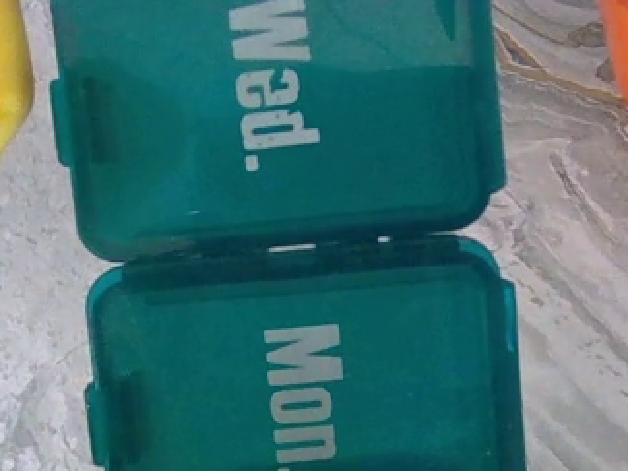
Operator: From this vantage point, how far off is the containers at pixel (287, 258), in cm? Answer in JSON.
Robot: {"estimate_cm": 7.0}
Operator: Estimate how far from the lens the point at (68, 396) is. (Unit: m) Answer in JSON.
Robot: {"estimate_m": 0.230}
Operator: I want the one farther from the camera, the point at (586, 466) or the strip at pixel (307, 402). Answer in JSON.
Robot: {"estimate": "point at (586, 466)"}
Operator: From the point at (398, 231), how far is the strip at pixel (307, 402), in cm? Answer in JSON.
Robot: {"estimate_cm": 1.8}
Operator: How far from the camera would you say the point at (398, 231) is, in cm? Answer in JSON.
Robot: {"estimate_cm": 6.9}
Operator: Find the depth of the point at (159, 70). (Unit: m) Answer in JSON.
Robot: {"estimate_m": 0.068}
